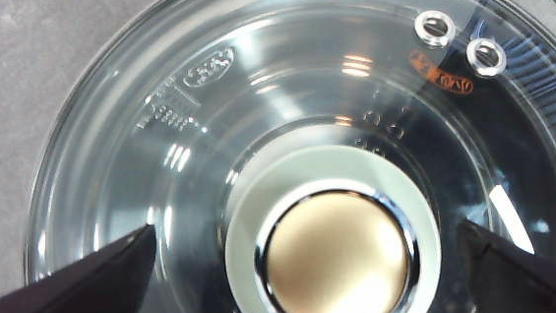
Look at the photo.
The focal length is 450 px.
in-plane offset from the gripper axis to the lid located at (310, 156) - 0.001 m to the right; 0.021 m up
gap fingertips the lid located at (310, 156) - 0.024 m
